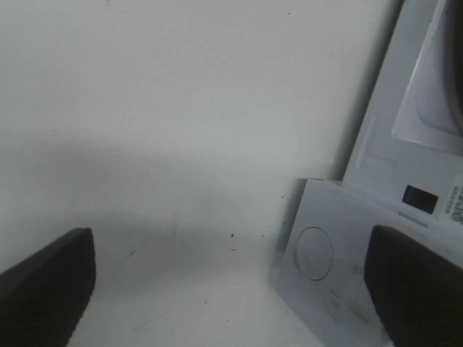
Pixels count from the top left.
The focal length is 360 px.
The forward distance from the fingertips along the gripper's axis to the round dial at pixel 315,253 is 4 inches.
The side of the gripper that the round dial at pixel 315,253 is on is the right.
